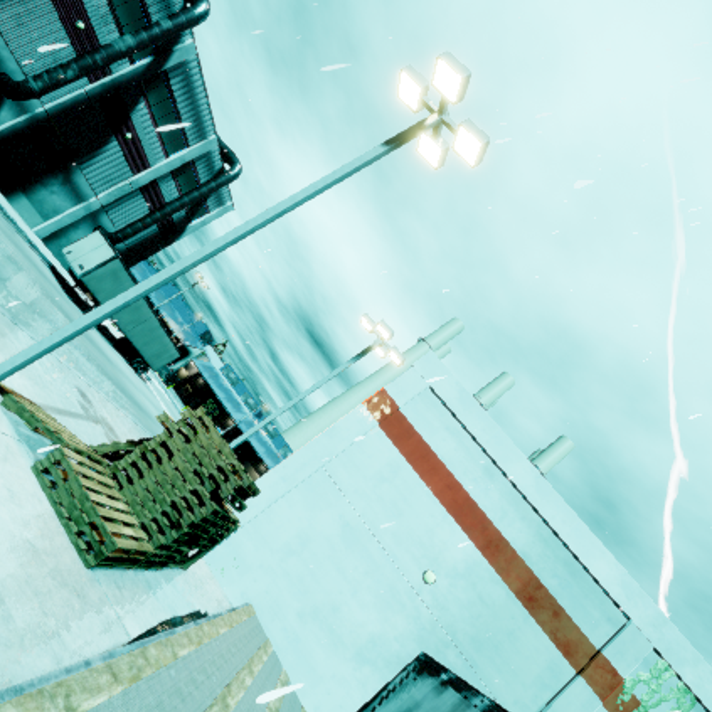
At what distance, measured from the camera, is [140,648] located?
3.81m

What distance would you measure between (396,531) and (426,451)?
118 inches

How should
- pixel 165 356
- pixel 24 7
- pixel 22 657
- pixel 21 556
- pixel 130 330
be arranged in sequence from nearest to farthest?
pixel 22 657 → pixel 21 556 → pixel 24 7 → pixel 130 330 → pixel 165 356

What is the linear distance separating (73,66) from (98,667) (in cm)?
3365

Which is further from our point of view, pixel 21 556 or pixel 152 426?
pixel 152 426

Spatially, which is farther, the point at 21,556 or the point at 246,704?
the point at 21,556

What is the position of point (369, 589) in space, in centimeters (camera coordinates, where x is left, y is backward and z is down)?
(-41, -1780, 769)

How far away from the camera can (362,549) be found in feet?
59.9

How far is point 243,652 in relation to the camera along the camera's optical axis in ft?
23.3

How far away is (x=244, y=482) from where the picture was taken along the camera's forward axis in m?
10.7

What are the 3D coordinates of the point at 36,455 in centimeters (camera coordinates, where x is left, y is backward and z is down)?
(550, -913, 171)

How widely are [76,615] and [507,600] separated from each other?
14.8 metres

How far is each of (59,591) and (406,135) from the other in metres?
9.53

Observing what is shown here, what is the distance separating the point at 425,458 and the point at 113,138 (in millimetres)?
30566

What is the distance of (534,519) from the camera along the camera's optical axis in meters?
19.0

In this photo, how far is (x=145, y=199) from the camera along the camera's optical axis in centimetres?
4147

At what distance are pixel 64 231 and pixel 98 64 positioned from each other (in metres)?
13.9

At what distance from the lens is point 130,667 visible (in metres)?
3.48

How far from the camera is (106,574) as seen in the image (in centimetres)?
867

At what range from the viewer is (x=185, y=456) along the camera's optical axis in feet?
35.5

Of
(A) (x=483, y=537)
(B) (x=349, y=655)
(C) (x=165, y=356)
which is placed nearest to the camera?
(B) (x=349, y=655)

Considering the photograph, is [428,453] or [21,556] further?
[428,453]

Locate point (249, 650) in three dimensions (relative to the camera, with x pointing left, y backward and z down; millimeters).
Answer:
(1501, -7573, 4136)
